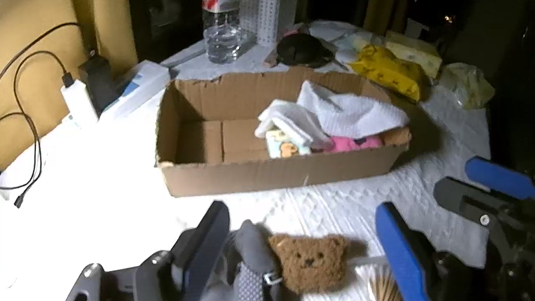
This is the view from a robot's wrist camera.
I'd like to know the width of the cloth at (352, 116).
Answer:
approx. 4.8 centimeters
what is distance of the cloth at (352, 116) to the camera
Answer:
approx. 27.2 centimeters
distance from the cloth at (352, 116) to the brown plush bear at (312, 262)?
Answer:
approx. 15.5 centimeters
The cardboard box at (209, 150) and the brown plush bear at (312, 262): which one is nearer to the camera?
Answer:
the brown plush bear
